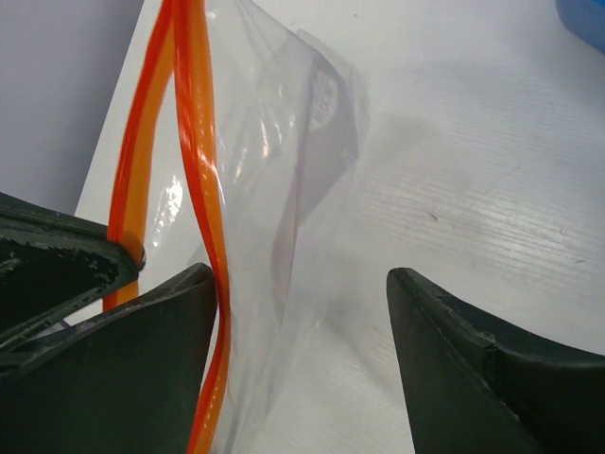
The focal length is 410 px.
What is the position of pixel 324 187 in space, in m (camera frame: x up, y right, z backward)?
(0.038, 0.022, -0.400)

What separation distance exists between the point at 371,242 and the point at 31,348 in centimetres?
31.4

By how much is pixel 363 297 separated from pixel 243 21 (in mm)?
350

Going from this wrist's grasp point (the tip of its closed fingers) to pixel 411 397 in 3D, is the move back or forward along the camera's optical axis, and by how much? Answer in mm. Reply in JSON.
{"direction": "back", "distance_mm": 34}

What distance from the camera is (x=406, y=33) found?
37.6 centimetres

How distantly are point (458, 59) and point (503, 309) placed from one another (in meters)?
0.213

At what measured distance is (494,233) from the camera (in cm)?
31.7

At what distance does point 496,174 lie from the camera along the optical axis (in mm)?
321

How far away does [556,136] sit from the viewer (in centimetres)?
30.3

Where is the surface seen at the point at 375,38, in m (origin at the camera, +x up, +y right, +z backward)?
(0.183, 0.071, -0.392)

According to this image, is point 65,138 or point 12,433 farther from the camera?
point 65,138

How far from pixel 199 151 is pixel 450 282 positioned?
0.256 m

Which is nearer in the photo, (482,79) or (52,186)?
(482,79)

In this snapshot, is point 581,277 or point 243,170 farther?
point 243,170

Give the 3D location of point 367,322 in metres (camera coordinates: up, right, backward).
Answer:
(-0.084, 0.058, -0.361)

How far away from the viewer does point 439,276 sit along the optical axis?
0.335 meters

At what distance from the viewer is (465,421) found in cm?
7.6

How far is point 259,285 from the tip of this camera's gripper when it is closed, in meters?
0.281

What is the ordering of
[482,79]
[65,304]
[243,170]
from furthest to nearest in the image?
[243,170] → [482,79] → [65,304]

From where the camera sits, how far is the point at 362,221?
375 millimetres

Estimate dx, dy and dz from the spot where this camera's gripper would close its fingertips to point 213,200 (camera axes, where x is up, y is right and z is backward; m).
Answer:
(0.027, -0.031, 0.007)

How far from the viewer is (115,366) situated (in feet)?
0.237

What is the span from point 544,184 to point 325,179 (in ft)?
0.616

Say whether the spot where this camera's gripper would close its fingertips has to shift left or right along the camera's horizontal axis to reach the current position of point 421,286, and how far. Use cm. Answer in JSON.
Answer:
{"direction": "right", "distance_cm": 3.5}

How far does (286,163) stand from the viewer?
1.394ft

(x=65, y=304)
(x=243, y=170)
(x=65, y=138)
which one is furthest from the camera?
(x=65, y=138)

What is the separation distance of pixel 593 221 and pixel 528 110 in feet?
0.320
